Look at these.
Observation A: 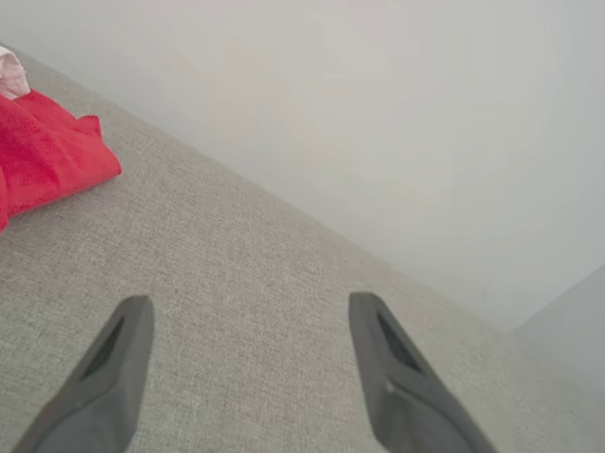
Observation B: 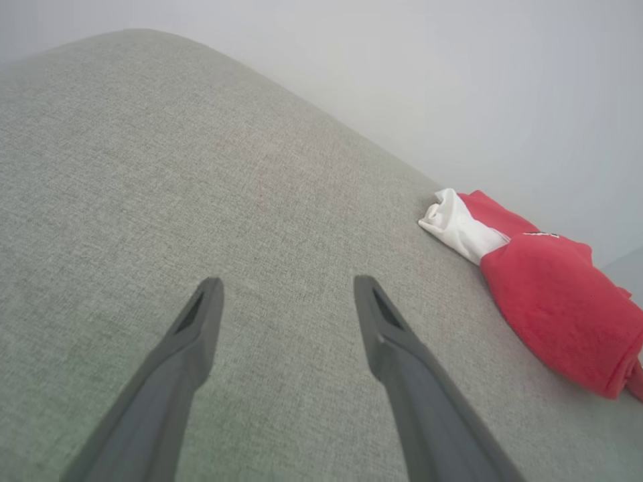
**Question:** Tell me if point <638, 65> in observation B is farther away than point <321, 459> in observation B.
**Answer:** yep

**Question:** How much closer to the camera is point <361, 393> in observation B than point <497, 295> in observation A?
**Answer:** 24.5 inches

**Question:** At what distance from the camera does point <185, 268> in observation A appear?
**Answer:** 11.3 inches

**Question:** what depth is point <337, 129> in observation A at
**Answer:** 25.2 inches

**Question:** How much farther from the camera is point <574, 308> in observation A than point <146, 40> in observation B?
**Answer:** 18.7 inches

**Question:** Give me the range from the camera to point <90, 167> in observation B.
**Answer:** 7.4 inches

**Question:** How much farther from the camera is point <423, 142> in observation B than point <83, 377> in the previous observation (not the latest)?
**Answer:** 21.2 inches

